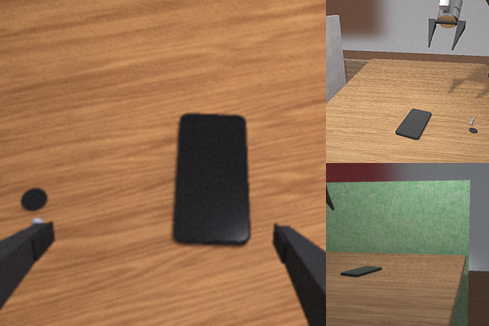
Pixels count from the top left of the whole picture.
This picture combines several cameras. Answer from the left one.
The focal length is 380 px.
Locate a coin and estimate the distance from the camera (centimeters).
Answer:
(34,199), 36.4 centimeters

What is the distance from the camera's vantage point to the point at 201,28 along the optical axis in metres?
0.482

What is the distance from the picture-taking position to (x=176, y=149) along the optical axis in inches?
15.29

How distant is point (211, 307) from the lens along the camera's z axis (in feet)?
0.991

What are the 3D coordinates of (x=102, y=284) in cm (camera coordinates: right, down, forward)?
(-5.0, 10.3, 31.9)

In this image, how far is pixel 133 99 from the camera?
1.399 ft

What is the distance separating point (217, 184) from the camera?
35.5 centimetres

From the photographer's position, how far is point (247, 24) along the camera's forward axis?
484 millimetres

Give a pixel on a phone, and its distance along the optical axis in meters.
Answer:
(213,180), 0.357 meters

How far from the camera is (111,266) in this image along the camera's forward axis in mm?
327

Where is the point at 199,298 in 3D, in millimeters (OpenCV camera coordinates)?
(32, 113, 307)

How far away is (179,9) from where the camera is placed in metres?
0.503
